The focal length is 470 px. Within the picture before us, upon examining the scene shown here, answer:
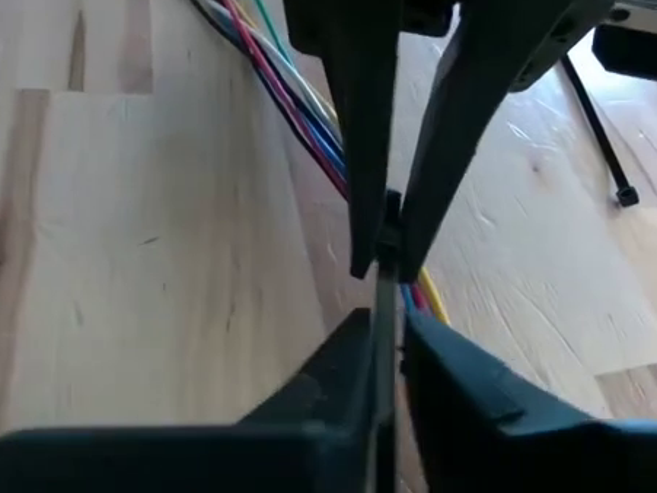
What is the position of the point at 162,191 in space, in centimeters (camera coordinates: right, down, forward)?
(-5.2, -1.7, 15.1)

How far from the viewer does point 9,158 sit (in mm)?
145

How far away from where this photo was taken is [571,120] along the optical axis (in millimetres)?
231

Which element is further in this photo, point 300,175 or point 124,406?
point 300,175

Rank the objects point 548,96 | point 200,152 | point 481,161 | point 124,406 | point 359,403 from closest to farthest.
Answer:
point 359,403 < point 124,406 < point 200,152 < point 481,161 < point 548,96

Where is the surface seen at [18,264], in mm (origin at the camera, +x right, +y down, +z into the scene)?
(-82, 5, 128)

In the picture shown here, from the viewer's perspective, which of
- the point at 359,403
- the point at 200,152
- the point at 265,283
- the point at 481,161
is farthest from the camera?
the point at 481,161

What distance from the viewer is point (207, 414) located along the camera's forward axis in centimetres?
11.8

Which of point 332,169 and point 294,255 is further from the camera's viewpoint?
point 332,169

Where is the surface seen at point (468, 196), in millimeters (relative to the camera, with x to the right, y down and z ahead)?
(55, -20, 183)

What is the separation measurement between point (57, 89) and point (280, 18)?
10.1 centimetres

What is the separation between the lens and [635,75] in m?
0.15

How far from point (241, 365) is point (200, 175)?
6.6 centimetres

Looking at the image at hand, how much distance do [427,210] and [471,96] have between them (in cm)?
2.8

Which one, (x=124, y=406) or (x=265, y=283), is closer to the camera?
(x=124, y=406)

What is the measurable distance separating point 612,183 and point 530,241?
68mm

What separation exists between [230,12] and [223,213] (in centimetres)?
10.4

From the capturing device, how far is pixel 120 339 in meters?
0.12

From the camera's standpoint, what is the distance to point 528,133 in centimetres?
21.5

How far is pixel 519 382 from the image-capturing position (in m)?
0.07

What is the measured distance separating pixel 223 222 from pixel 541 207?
0.13m

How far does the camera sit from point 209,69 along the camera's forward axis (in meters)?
0.19

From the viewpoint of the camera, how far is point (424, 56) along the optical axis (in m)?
0.23
